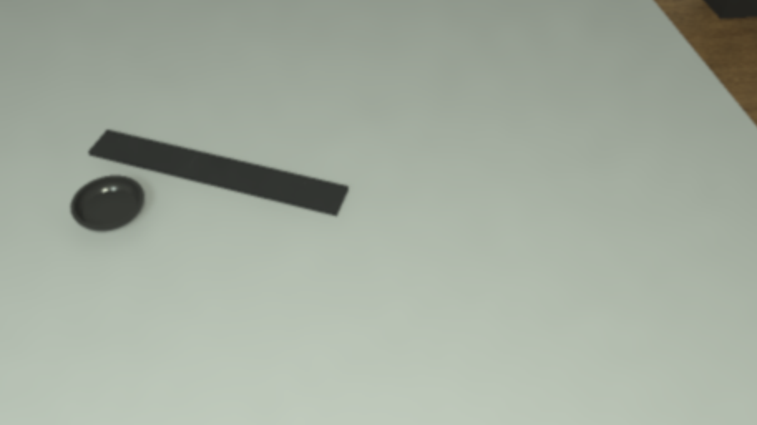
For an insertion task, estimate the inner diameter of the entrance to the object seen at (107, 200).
roughly 0.04 m
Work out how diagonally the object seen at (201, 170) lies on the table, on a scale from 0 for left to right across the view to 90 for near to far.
roughly 16 degrees
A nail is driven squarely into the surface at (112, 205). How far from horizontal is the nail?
roughly 90 degrees
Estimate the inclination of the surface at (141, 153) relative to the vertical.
roughly 90 degrees
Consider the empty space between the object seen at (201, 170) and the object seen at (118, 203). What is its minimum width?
roughly 0.02 m
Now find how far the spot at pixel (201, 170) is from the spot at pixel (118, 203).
roughly 0.06 m
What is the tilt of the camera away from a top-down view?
roughly 42 degrees
